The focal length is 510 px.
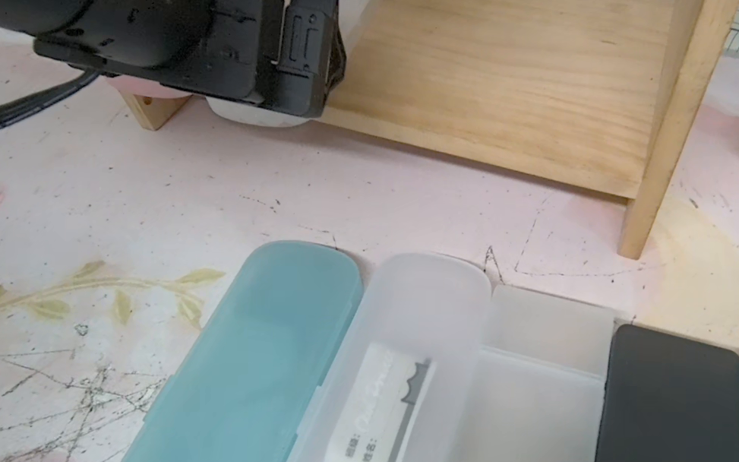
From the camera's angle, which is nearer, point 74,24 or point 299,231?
point 74,24

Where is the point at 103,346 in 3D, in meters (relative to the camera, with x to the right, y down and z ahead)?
(-0.152, 0.067, 0.345)

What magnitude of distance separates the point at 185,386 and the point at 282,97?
15.3 cm

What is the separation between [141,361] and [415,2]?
301 millimetres

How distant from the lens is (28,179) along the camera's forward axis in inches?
17.69

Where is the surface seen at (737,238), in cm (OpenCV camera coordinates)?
(25.4, 0.4, 30.8)

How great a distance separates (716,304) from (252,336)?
284 millimetres

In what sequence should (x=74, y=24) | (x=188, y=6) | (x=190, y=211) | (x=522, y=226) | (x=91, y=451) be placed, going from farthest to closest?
(x=190, y=211) → (x=522, y=226) → (x=91, y=451) → (x=188, y=6) → (x=74, y=24)

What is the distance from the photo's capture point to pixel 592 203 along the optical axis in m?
0.348

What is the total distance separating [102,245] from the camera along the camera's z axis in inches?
15.60

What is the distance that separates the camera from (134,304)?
1.184 ft

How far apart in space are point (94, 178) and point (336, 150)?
0.178m

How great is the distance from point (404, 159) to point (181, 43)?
19.3 cm

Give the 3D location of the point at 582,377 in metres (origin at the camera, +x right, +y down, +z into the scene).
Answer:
(0.112, 0.072, 0.247)

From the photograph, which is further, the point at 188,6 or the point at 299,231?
the point at 299,231

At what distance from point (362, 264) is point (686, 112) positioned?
0.213m

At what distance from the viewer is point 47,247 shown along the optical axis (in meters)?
0.402

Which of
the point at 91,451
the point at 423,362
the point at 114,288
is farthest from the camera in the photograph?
the point at 114,288

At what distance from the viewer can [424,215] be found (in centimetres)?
36.7

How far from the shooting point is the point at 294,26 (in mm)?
264

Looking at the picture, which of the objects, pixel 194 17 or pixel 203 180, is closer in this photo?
pixel 194 17

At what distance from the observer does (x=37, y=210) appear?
0.427 m

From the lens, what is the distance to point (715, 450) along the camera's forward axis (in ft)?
0.684
